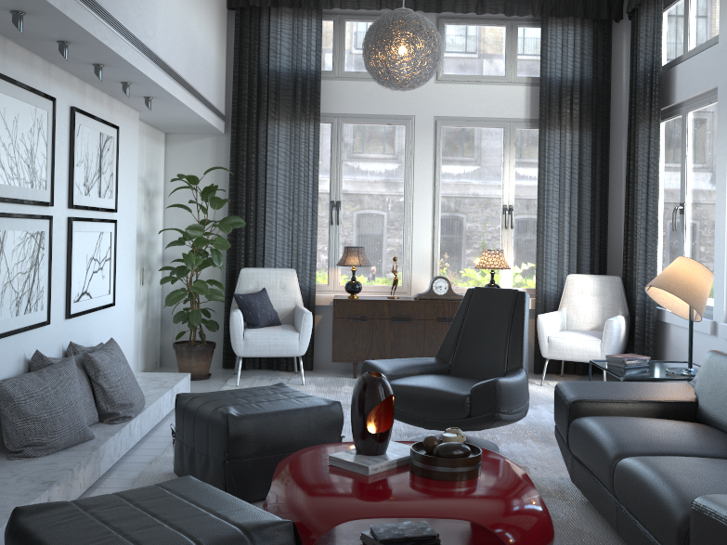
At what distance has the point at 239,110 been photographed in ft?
21.6

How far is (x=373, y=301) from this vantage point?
626cm

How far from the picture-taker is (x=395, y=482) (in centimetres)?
268

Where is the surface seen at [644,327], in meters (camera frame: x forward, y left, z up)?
(6.02, -2.08, -0.40)

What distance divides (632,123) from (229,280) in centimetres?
342

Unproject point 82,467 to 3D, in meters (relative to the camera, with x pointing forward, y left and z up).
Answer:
(3.43, 1.14, -0.79)

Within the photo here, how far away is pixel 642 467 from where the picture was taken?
2.70 meters

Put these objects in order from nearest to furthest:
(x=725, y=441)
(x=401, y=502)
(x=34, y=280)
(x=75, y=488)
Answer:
1. (x=401, y=502)
2. (x=725, y=441)
3. (x=75, y=488)
4. (x=34, y=280)

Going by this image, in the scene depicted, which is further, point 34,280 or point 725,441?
point 34,280

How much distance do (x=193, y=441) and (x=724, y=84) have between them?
376cm

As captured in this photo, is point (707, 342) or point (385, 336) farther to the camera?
point (385, 336)

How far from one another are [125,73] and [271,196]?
8.21 ft

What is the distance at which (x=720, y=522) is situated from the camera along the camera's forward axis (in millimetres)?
2077

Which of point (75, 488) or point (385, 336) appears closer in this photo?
point (75, 488)

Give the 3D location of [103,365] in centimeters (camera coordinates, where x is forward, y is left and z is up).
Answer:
(410, 127, -45)

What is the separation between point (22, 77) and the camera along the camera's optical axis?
143 inches

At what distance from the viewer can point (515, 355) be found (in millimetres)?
4327

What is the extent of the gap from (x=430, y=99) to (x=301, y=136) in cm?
110

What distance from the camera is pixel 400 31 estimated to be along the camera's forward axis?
194 inches

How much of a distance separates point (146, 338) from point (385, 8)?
3.24 metres

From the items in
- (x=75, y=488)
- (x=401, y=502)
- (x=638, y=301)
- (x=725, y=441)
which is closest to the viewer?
(x=401, y=502)

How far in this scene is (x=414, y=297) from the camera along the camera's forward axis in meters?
6.36

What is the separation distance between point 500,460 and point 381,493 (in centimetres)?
62
